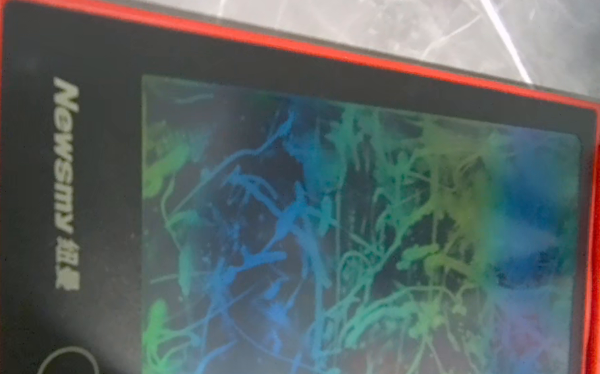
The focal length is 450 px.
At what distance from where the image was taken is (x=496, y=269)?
0.532 ft

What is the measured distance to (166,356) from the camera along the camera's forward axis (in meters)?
0.089

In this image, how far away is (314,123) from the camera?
11.5 cm

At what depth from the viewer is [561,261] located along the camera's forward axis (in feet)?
0.613

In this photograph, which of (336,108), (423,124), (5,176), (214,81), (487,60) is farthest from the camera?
(487,60)

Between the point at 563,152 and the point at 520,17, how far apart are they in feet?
0.160

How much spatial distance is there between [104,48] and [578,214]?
18.0 centimetres

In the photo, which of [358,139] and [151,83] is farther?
[358,139]

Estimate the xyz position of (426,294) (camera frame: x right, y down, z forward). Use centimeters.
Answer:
(3.5, 3.0, 14.1)

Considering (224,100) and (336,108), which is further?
(336,108)

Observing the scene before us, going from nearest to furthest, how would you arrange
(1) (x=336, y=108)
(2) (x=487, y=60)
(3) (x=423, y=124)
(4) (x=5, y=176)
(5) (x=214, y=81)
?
(4) (x=5, y=176)
(5) (x=214, y=81)
(1) (x=336, y=108)
(3) (x=423, y=124)
(2) (x=487, y=60)

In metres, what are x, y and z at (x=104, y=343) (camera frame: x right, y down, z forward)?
(-0.038, 0.029, 0.081)

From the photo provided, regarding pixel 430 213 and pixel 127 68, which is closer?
pixel 127 68

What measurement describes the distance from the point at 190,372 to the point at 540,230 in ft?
0.448

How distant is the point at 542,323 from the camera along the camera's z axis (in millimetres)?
179

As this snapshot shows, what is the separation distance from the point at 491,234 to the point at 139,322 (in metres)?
0.118

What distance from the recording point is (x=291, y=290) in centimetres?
11.0

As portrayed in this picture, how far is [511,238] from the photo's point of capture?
0.550 ft

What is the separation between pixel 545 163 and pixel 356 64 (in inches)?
3.60

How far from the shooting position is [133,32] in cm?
8.6

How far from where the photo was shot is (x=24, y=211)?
0.238 ft

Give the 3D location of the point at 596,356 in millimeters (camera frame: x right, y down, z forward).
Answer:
(111, 63, 200)

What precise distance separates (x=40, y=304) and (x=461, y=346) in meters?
0.125
